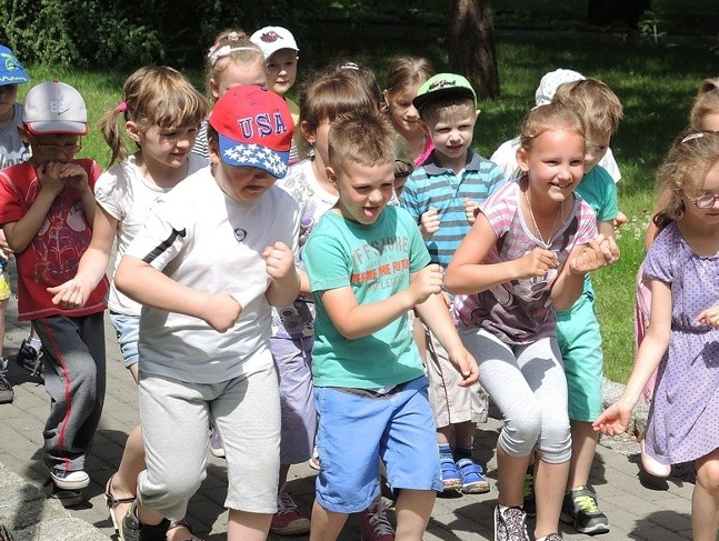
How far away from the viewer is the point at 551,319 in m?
5.29

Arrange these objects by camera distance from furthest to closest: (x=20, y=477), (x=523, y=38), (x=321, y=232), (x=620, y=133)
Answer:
(x=523, y=38) → (x=620, y=133) → (x=20, y=477) → (x=321, y=232)

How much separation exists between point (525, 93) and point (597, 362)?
35.3ft

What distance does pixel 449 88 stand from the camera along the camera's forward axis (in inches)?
223

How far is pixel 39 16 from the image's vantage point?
17936 millimetres

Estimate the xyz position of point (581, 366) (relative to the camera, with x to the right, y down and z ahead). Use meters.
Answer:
(0.92, 0.40, 5.52)

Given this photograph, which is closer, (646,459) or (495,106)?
(646,459)

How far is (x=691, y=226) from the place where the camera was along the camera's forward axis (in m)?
4.93

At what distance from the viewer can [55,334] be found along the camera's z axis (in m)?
5.81

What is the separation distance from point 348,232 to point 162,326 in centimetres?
75

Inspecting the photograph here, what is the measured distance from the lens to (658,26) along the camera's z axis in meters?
22.3

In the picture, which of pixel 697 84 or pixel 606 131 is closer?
pixel 606 131

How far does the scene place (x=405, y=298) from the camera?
4.48 meters

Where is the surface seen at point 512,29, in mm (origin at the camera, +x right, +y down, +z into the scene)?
(2649, -4164, 23165)

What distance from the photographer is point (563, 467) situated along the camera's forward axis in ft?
16.7

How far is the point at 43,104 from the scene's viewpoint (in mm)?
5558

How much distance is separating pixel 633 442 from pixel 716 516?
176 cm

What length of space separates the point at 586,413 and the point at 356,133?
1.61 m

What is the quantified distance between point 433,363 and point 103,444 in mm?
1757

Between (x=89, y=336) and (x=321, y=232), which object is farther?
(x=89, y=336)

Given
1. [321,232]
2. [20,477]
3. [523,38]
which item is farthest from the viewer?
[523,38]

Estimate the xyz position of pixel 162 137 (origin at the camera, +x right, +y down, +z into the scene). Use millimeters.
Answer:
(-756, -513, 5189)

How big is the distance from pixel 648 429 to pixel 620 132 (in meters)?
9.21
